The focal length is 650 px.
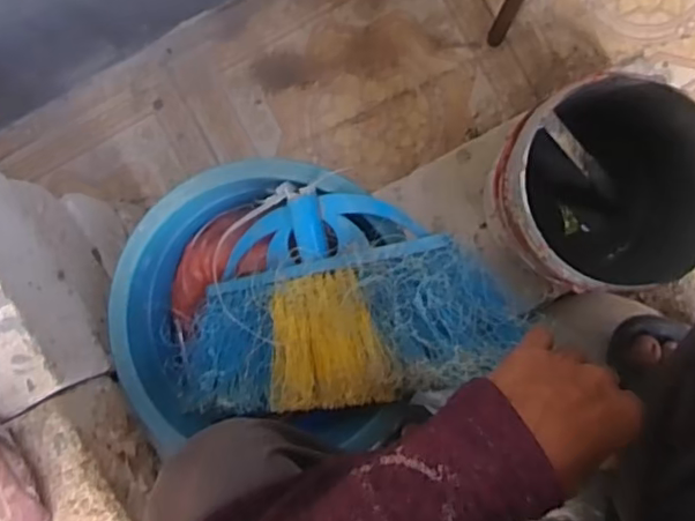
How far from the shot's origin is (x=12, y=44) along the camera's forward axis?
27.90 inches

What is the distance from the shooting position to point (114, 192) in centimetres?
87.1

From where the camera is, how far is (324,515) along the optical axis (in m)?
0.314

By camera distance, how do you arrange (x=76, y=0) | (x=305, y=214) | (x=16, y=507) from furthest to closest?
(x=76, y=0) > (x=305, y=214) > (x=16, y=507)

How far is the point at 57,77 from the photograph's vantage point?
82.4cm

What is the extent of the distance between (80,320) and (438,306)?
0.980 ft

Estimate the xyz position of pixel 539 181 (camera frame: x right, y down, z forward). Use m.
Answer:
(0.233, -0.095, 0.788)

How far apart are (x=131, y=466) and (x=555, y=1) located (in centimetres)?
73.0

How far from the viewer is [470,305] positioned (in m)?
0.443

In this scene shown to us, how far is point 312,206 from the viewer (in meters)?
0.517

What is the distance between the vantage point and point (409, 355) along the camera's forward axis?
0.460 metres

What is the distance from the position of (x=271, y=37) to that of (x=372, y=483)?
685 millimetres

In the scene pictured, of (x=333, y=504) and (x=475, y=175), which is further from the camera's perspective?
(x=475, y=175)

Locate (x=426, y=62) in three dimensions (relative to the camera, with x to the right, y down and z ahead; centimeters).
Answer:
(10.2, -25.5, 84.2)

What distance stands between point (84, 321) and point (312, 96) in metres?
0.444

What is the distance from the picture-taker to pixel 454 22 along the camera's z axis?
2.754 feet

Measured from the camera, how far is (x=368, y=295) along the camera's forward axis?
0.478 metres

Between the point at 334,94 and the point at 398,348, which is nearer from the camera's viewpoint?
the point at 398,348

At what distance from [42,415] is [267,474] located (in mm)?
197

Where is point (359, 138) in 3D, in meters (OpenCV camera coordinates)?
(0.016, -0.159, 0.846)

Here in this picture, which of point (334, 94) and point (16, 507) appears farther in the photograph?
point (334, 94)

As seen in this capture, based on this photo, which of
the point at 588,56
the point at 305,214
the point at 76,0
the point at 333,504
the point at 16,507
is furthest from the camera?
the point at 588,56

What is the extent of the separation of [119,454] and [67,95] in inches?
21.97
